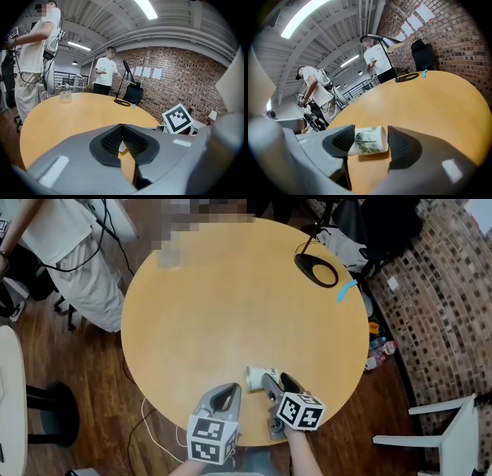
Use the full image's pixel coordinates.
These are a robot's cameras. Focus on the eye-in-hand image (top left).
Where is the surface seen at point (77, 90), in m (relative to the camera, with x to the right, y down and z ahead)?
(-2.744, -0.375, 3.073)

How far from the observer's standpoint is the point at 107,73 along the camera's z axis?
1.183m

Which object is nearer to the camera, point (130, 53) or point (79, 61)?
point (130, 53)

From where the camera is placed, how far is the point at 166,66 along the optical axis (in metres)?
1.165

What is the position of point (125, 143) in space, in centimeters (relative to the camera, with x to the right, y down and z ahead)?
(0.7, 9.3, 9.5)

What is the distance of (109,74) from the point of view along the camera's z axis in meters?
1.214

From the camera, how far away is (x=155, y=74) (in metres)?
1.371

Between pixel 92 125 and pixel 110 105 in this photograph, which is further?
pixel 110 105

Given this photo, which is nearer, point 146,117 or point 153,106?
point 146,117

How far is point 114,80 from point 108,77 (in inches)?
47.29

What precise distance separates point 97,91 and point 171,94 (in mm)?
1744

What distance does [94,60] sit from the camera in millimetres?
3844

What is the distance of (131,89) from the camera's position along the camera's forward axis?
5.347ft

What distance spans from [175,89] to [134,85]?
1040 mm

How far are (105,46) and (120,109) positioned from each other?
3308mm

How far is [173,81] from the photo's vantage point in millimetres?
1091

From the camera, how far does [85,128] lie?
229 mm
